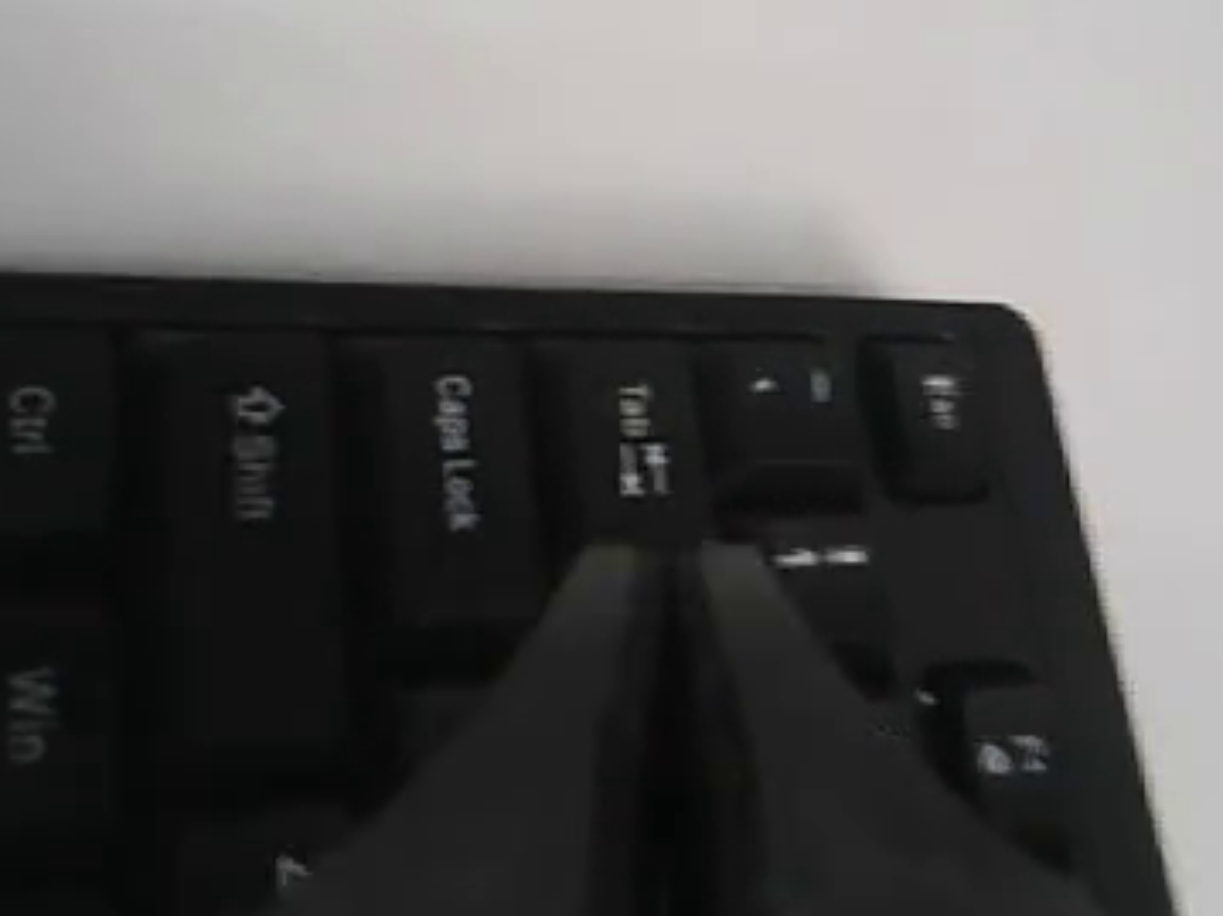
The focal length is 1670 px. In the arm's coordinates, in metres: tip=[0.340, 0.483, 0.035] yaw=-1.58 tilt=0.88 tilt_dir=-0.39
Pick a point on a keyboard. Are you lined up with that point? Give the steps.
Keyboard: pixel (59, 601)
Spot straight below the gripper: (431, 835)
Gap right in the image ≈ -0.039 m
Gap up in the image ≈ 0.014 m
Image right, in the arm's axes = (cos(yaw), sin(yaw)) = (cos(-1.58), sin(-1.58)) = (-0.009, -1.000)
Image up, in the arm's axes = (-sin(yaw), cos(yaw)) = (1.000, -0.009)
Move = gap right × image right + gap up × image up = -0.039 × (-0.009, -1.000) + 0.014 × (1.000, -0.009) = (0.014, 0.039) m
Target = tip + move = (0.340, 0.483) + (0.014, 0.039) = (0.354, 0.522) m
Distance to move = √(0.014² + 0.039²) = 0.041 m
Lined up (within 0.02 m)? 0.041 ≥ 0.02, so no
